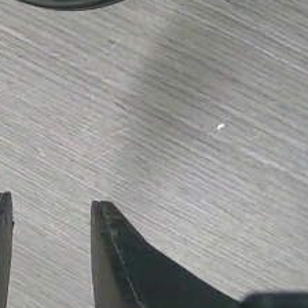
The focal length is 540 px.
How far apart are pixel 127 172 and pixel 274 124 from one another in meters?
0.074

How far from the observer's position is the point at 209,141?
0.891ft

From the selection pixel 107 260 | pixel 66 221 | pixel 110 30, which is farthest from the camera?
pixel 66 221

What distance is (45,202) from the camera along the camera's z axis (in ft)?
0.940

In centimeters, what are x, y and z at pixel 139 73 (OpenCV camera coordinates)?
(-0.8, -4.0, 26.7)

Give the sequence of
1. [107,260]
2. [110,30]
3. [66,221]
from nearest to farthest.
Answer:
1. [107,260]
2. [110,30]
3. [66,221]

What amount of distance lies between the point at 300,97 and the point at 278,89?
0.034ft

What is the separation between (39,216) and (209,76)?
0.380 feet

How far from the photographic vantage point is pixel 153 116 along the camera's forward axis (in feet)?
0.890

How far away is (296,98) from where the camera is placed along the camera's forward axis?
264 mm

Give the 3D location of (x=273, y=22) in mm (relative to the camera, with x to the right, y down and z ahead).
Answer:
(53, -60, 257)

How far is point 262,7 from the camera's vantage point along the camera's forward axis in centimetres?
25.6

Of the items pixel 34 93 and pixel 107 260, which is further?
pixel 34 93

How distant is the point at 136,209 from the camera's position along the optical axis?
0.283 metres

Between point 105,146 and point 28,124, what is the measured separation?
42 millimetres

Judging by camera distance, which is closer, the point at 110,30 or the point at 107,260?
the point at 107,260

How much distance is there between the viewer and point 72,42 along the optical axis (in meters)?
0.266

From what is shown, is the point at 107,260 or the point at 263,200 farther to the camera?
the point at 263,200

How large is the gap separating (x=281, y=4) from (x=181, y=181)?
95mm

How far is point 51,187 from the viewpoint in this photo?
0.933 feet

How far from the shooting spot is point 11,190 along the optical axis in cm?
28.7

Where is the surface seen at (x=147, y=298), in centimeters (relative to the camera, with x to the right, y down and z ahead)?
(-0.1, 2.1, 8.0)

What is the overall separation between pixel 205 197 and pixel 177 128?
3.7 centimetres
